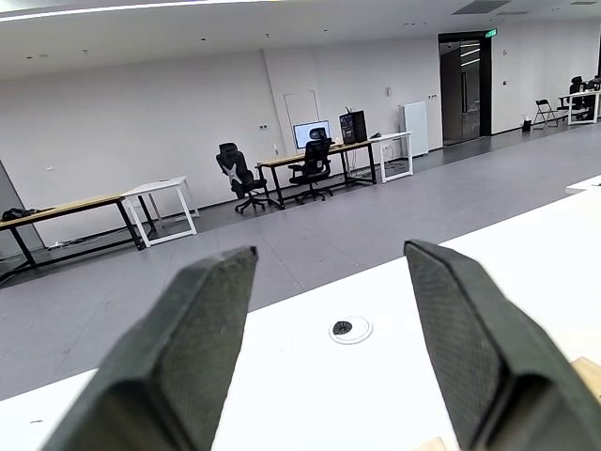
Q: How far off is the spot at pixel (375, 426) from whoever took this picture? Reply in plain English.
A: 26.7 centimetres or so.
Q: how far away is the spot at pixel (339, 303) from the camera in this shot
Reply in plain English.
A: I'd estimate 45.4 centimetres.
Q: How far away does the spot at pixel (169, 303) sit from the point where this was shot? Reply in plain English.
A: About 6.2 centimetres from the camera.
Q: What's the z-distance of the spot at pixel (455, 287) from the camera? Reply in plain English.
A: It's roughly 6.6 centimetres from the lens.
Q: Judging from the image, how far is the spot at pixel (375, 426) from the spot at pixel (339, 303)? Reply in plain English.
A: About 20.1 centimetres, straight-line.
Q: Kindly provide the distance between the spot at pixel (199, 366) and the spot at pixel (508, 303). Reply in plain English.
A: They're about 6.8 centimetres apart.
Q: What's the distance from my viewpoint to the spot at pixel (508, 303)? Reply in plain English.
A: I'd say 6.0 centimetres.
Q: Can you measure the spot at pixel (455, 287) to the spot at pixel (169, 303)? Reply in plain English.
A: 6.4 centimetres or so.
